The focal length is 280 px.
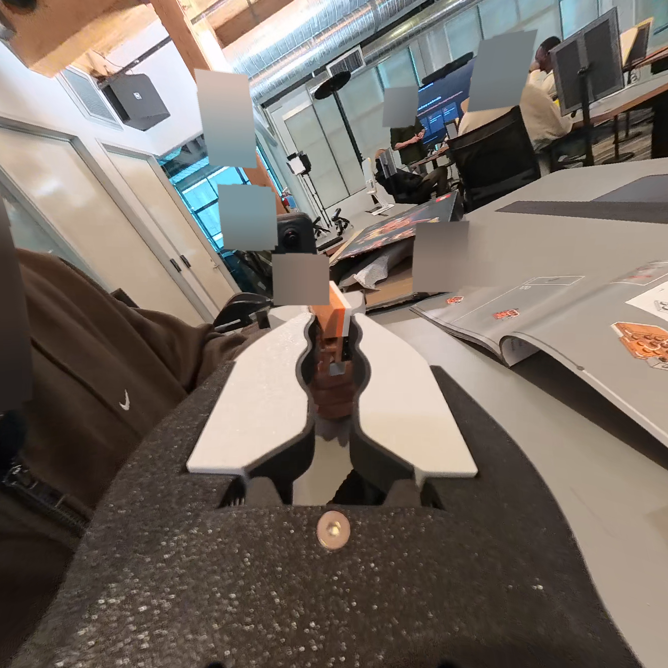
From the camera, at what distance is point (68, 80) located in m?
2.677

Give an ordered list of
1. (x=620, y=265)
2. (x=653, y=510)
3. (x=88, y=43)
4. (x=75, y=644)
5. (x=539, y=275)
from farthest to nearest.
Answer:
(x=88, y=43) > (x=539, y=275) > (x=620, y=265) > (x=653, y=510) > (x=75, y=644)

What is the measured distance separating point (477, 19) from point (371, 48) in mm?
1779

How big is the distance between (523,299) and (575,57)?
1896mm

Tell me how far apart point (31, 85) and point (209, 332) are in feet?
11.703

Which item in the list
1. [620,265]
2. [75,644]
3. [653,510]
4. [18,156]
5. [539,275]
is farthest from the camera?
[18,156]

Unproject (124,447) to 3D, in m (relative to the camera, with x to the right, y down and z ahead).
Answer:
(-0.174, 0.095, 0.233)

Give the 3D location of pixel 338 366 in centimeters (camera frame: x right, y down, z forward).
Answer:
(0.2, 1.8, 15.1)

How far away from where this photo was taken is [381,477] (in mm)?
72

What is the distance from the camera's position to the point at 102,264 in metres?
2.226

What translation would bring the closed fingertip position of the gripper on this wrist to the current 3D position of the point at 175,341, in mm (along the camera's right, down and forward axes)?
(-210, 18, 227)

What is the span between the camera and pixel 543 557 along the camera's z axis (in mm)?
51

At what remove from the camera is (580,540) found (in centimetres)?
13.7

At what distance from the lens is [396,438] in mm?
71

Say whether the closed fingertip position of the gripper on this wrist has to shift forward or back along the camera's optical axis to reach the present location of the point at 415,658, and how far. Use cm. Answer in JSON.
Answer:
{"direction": "back", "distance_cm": 10.7}

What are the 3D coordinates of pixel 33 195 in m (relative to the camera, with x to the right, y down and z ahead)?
(-2.085, -0.964, 1.943)

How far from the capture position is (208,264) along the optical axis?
12.754 feet

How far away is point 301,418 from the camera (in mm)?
75

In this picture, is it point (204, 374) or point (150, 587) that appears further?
point (204, 374)

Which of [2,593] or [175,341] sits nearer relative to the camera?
[2,593]

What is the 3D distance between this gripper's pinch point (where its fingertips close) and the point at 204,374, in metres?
0.280

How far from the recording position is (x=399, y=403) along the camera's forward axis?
0.266ft

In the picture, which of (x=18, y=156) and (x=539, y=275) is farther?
(x=18, y=156)

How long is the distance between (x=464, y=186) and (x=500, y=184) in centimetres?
25.0

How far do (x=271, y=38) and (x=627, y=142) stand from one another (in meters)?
4.480

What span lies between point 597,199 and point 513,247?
6.18 inches

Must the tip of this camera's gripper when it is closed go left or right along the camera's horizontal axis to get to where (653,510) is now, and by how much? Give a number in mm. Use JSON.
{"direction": "right", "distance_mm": 154}
